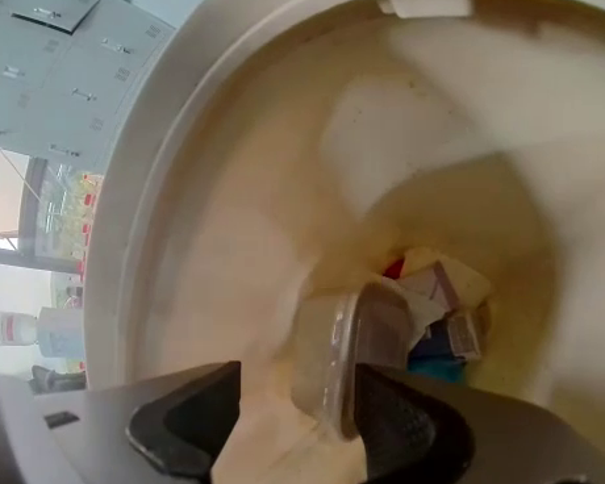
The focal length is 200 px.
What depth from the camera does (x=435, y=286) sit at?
23.7 cm

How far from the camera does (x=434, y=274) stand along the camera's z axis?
243mm

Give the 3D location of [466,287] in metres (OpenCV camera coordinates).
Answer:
(0.223, 0.055, 0.221)

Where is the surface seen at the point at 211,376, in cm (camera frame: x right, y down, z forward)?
(-3.4, 4.9, 5.8)

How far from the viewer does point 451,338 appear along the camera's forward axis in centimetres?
20.0

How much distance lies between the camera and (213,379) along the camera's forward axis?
5.8 cm

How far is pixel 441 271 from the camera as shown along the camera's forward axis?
240 mm

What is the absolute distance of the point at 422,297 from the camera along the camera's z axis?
23.5cm

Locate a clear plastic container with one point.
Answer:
(347, 345)

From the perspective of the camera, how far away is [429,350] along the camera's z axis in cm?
21.4

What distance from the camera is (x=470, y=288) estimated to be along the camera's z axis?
0.719 ft
